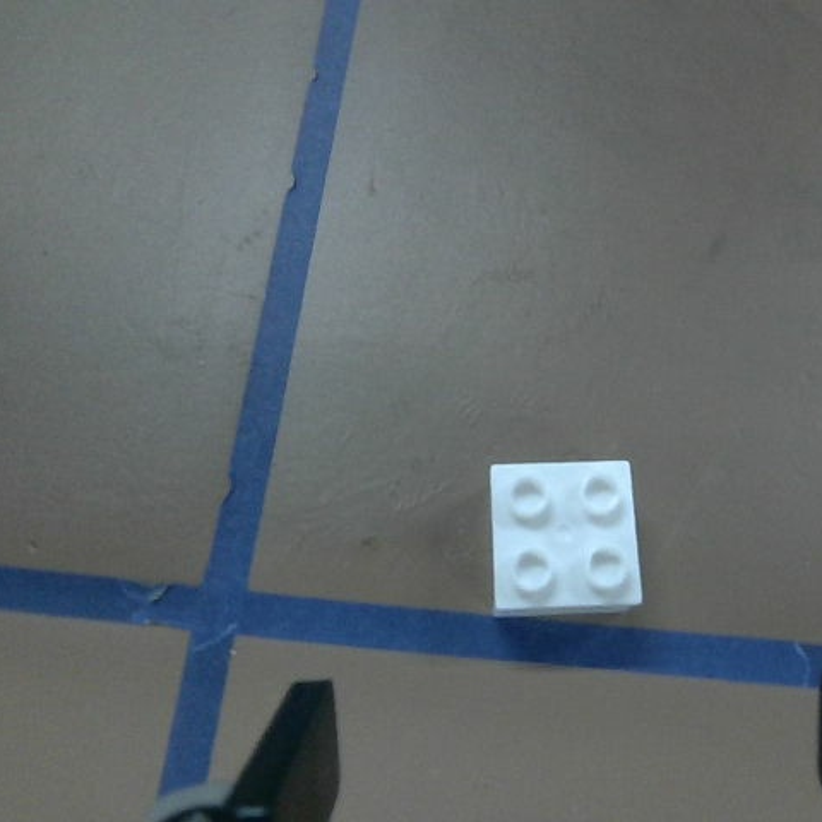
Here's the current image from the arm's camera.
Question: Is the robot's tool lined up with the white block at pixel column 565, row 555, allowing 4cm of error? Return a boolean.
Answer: true

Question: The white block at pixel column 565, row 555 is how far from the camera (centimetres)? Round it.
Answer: around 17cm

